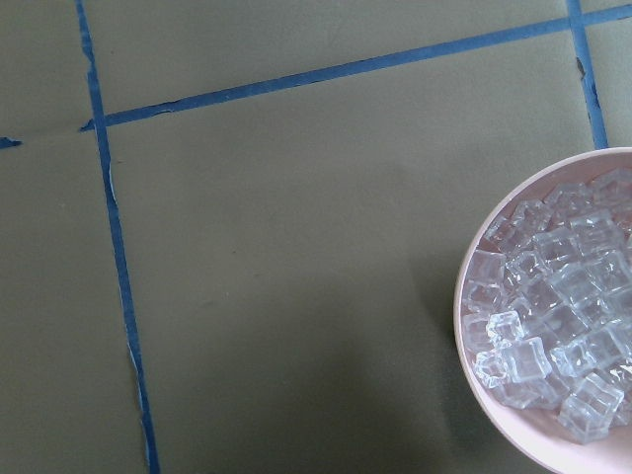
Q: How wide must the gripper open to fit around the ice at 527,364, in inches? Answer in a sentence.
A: From the image, the width of the ice at 527,364 is estimated at 1.1 in.
